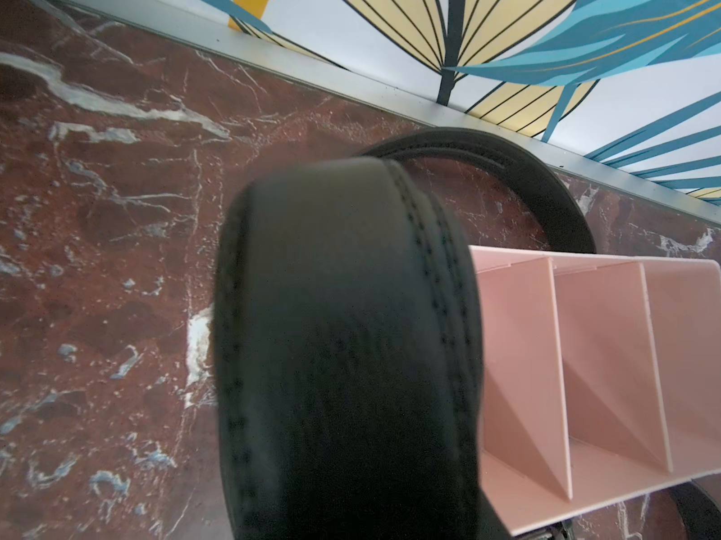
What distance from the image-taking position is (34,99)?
16.3cm

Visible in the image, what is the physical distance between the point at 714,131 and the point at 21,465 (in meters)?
0.510

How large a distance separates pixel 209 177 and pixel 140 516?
0.166 metres

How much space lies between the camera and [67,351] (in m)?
0.153

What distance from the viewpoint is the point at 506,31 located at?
0.633ft

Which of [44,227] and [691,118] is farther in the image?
[691,118]

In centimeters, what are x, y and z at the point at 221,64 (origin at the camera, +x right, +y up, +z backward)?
(-8.6, 11.9, -19.1)

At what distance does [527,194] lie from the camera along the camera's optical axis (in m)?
0.238

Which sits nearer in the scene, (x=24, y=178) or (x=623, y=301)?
(x=24, y=178)

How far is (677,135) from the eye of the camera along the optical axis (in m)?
0.258

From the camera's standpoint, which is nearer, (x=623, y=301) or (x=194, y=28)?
(x=623, y=301)

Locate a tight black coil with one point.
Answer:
(344, 336)

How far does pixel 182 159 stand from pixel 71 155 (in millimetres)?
51

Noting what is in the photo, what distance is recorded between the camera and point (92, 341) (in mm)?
156

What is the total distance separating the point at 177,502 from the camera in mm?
156

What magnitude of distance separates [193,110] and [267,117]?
4.2 cm

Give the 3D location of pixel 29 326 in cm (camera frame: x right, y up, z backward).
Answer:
(-15.6, -2.5, -15.0)

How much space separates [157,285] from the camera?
0.166m

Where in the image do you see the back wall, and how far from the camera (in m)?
[613, 113], 0.245 m
